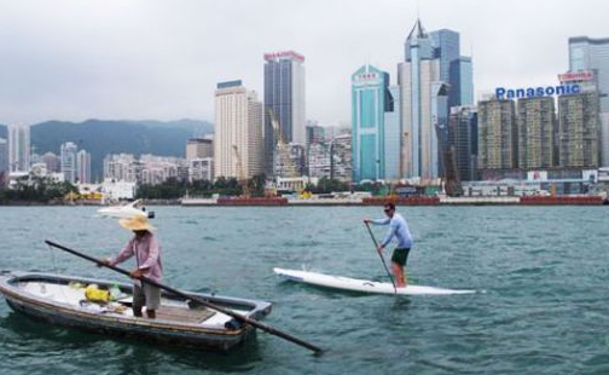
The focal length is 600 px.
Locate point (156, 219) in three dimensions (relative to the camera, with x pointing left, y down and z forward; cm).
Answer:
(1948, 423, 7883)

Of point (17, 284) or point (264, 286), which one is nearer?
point (17, 284)

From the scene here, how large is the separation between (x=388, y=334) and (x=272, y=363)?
3.04 m

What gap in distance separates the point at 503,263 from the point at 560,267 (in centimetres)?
229

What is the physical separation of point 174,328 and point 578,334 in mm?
8005

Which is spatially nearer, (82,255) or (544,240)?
(82,255)

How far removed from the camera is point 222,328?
34.6 ft

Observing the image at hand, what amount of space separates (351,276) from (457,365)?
10.9 metres

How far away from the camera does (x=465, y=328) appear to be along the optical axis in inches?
508

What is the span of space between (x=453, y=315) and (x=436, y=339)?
225cm

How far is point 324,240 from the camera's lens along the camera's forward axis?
1571 inches

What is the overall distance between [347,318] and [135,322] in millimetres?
5005

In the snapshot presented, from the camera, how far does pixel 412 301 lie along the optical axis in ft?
51.3

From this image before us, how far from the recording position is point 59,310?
12291mm

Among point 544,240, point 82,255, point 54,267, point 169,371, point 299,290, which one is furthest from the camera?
point 544,240

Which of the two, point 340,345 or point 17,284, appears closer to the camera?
point 340,345

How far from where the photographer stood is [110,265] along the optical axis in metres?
11.2

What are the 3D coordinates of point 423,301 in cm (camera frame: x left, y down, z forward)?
(-307, 295, 1566)

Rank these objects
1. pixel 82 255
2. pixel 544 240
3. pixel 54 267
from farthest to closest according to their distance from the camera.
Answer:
pixel 544 240 > pixel 54 267 > pixel 82 255

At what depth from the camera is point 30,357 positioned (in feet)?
36.3

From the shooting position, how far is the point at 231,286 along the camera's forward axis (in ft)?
62.7

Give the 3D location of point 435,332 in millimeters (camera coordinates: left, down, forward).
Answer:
(-2737, 3019, 12665)

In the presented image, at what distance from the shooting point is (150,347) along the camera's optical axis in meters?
11.2
